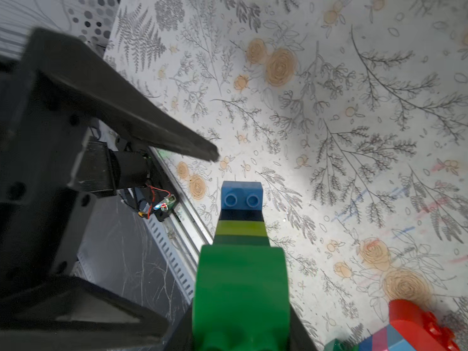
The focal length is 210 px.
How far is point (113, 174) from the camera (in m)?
0.34
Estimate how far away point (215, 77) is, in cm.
30.6
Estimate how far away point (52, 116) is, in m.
0.10
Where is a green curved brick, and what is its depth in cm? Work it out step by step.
Position in the image: (241, 294)
Opposite edges: (192, 310), (289, 310)
Span in the image = 289 - 192 = 97 px
Physical span ≈ 3.2 cm
Depth = focal length × physical span / span in the image = 210 × 3.2 / 97 = 6.9 cm
